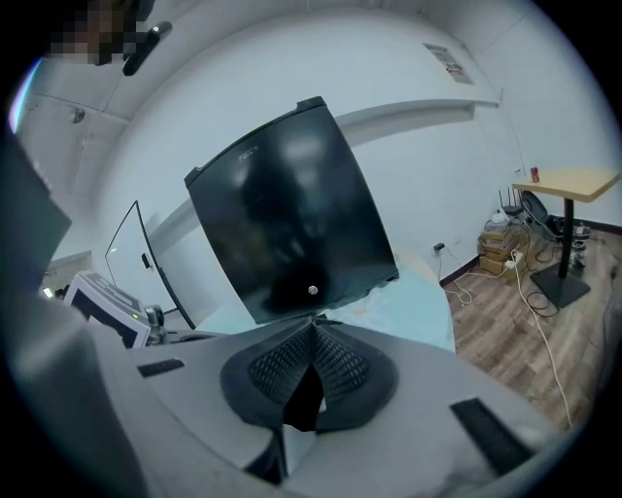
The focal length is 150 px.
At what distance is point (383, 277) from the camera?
0.316 m

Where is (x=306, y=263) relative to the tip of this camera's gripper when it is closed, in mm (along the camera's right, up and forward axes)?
(-5, 17, 206)

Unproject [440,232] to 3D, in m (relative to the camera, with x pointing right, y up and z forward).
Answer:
(0.965, 0.102, 0.889)

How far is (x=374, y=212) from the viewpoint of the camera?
28.7 cm

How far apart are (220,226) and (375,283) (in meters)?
0.388

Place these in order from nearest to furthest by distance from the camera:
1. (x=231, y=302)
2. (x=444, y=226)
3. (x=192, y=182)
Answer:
(x=192, y=182) < (x=231, y=302) < (x=444, y=226)

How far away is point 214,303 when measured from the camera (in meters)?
1.064

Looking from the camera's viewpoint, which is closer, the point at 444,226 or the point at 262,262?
the point at 262,262

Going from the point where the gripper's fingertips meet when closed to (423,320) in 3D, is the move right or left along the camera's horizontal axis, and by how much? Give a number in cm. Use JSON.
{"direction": "right", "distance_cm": 19.4}

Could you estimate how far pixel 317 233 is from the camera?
299mm

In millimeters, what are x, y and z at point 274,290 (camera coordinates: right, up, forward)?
(-89, -104, 332)

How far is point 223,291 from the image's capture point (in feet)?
3.390

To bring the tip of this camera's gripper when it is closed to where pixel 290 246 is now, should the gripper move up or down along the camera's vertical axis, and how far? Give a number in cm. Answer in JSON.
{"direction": "up", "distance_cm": 5.3}

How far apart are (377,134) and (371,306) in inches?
41.06

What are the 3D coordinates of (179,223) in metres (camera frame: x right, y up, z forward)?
(-1.075, 0.189, 0.935)

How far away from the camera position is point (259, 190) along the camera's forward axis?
0.285 m

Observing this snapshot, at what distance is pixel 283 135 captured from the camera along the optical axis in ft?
0.845

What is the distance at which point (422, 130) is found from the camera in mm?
742

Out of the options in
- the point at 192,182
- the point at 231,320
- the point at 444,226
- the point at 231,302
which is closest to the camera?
the point at 192,182

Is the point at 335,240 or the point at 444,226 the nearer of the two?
the point at 335,240

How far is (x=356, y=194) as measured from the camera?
280 millimetres

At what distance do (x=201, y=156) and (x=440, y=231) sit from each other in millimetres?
1745

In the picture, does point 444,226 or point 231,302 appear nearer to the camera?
point 231,302

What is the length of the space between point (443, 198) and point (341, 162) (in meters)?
1.091

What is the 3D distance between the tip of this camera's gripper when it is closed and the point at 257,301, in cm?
28.6

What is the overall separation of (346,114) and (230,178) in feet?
2.635

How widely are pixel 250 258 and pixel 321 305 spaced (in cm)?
20.0
